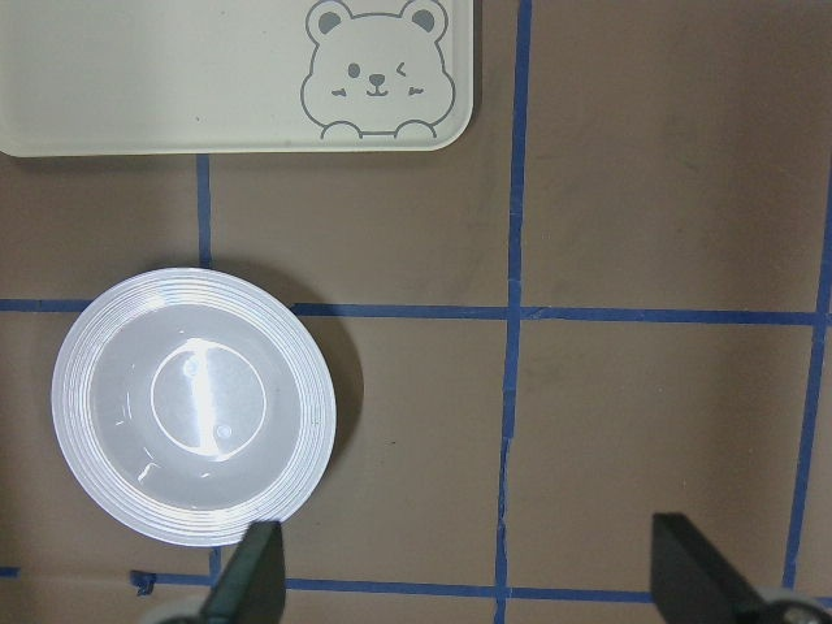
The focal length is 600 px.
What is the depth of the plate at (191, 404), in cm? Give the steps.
Real size ≈ 22.2 cm
Opposite edges: (68, 465), (317, 347)
Apparent size = √((317 - 68)² + (465 - 347)²) = 276 px
Distance = focal length × real size / apparent size = 600 × 22.2 / 276 = 48.3 cm
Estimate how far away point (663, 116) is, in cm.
45.0
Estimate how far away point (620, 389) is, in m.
0.483
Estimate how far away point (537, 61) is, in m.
0.448
